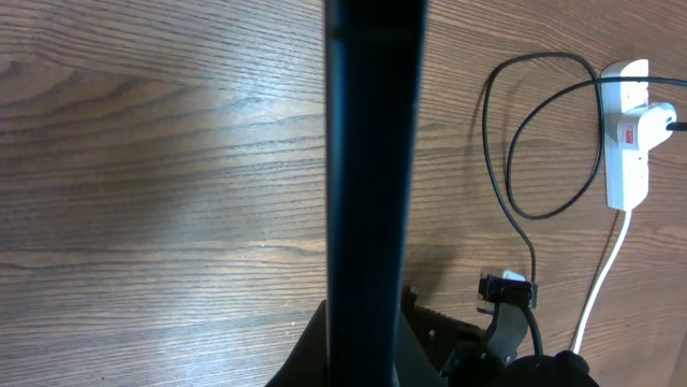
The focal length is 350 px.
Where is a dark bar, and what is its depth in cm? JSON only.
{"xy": [373, 28], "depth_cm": 4.0}
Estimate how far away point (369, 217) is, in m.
0.05
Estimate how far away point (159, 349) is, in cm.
28.6
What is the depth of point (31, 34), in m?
0.21
